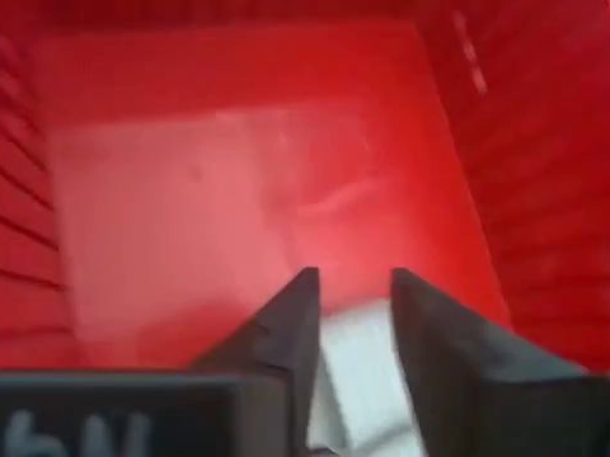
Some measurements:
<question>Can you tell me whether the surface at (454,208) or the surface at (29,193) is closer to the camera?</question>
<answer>The surface at (29,193)</answer>
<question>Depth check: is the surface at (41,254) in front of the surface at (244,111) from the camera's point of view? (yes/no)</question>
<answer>Yes</answer>
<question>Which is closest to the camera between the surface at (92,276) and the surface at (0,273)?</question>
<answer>The surface at (0,273)</answer>
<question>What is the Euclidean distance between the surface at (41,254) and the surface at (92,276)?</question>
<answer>About 5 cm</answer>
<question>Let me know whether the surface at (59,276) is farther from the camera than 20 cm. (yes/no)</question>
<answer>Yes</answer>
